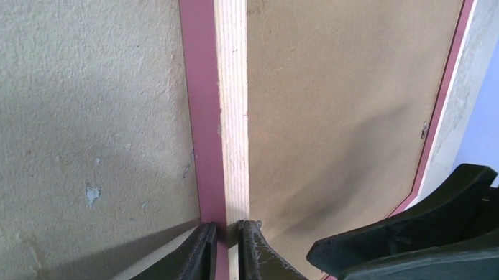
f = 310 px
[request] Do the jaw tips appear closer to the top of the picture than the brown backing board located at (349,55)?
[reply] No.
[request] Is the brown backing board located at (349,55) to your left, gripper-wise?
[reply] No.
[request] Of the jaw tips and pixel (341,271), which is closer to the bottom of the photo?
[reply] Pixel (341,271).
